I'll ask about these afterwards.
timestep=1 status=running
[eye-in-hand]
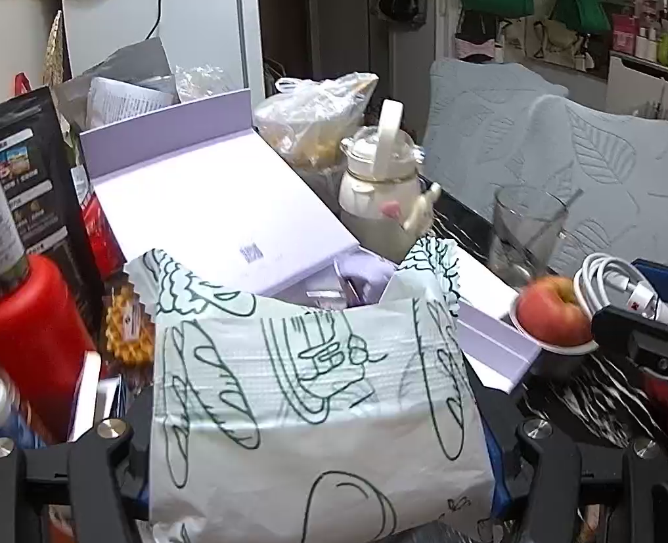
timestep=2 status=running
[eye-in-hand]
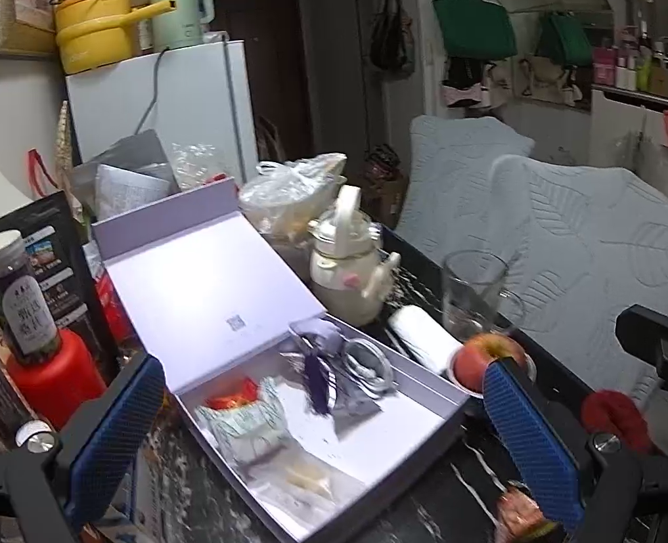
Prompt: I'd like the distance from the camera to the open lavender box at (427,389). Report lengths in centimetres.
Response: The open lavender box at (427,389) appears at a camera distance of 42.2 centimeters.

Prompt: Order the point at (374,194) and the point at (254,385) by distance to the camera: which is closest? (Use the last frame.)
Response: From the camera's viewpoint, the closer of the point at (374,194) and the point at (254,385) is the point at (254,385).

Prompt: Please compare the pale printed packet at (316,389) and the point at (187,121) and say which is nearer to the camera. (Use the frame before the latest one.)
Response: Of the pale printed packet at (316,389) and the point at (187,121), the camera is closer to the pale printed packet at (316,389).

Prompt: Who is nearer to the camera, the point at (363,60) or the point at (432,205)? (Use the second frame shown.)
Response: Weighing the point at (363,60) against the point at (432,205) for camera distance, the nearer is the point at (432,205).

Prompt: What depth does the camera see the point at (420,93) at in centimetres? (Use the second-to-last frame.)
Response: The depth of the point at (420,93) is 215.9 centimeters.

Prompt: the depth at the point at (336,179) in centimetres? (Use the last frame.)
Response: The distance from the camera to the point at (336,179) is 64.6 centimeters.

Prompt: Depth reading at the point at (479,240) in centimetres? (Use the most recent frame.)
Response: In camera coordinates, the point at (479,240) has a depth of 88.9 centimeters.

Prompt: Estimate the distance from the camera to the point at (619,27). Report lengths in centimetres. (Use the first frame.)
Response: The range from the camera to the point at (619,27) is 116.2 centimeters.

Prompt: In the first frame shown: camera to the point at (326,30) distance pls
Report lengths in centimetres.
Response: The distance from the camera to the point at (326,30) comes out to 323.4 centimeters.

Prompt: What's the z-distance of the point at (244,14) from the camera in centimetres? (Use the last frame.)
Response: The camera depth at the point at (244,14) is 322.0 centimeters.

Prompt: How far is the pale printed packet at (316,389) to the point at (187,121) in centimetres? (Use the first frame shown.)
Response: The Euclidean distance from the pale printed packet at (316,389) to the point at (187,121) measures 44.7 centimeters.

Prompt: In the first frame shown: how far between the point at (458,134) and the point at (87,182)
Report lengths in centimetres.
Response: A straight line from the point at (458,134) to the point at (87,182) would be 82.4 centimeters long.

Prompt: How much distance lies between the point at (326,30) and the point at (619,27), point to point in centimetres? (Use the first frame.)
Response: In the real scene, the point at (326,30) and the point at (619,27) are separated by 272.5 centimeters, point to point.

